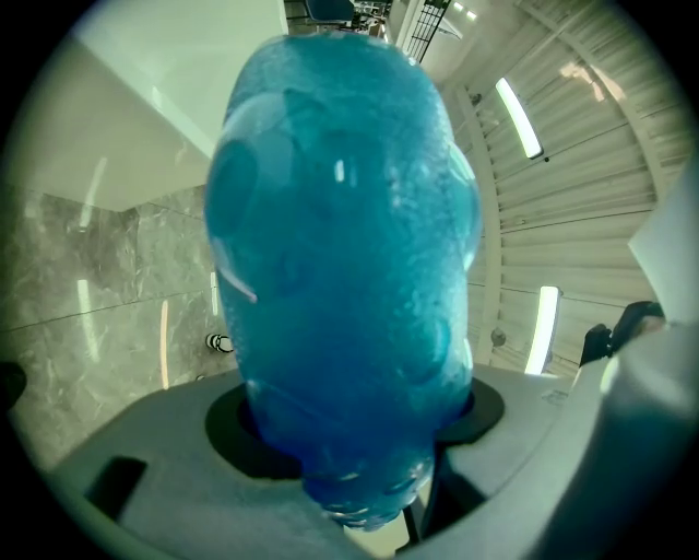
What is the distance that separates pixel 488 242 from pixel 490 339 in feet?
4.214

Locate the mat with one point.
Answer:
(340, 272)

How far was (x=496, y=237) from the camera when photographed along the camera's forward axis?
5.764 feet

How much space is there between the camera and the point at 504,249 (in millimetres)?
1693

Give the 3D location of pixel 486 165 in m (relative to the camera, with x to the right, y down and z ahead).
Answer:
(1.895, -1.610, 1.717)

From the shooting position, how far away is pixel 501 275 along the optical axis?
1.735 m

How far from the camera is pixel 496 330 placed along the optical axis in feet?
5.744

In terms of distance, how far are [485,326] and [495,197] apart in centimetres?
175.3

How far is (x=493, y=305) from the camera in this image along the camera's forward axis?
70.47 inches

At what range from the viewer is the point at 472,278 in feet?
7.449

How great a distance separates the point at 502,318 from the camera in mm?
1669

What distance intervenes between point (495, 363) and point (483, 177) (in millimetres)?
2556

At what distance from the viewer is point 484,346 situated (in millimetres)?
1810

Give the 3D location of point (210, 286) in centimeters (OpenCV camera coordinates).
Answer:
(-89.1, 4.9, 83.8)
